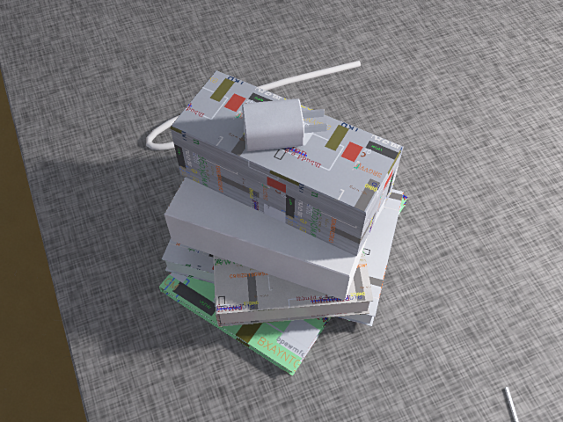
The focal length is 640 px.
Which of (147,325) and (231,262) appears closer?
(231,262)

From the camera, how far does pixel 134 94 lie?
2.188 feet

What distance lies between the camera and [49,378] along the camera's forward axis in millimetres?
1131

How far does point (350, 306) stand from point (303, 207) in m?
0.101

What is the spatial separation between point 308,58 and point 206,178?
27.4 centimetres

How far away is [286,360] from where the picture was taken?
50.6 cm

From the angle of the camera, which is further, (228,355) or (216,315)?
(228,355)

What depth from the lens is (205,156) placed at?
1.481 feet

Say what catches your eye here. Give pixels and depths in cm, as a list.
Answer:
- box [291, 179]: 41.9 cm
- charger [277, 124]: 41.4 cm

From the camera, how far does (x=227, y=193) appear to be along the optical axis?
47.8 centimetres

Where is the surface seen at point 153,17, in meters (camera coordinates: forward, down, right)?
(0.729, -0.221, -0.146)

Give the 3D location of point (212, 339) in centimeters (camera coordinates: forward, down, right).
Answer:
(52.5, 10.6, -5.7)

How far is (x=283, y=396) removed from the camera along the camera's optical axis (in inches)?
19.72

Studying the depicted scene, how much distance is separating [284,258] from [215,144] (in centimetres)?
9.6

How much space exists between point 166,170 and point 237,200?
16.0 cm

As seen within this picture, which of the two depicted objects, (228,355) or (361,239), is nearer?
(361,239)

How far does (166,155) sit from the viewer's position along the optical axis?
0.625 metres

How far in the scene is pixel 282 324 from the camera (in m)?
0.521
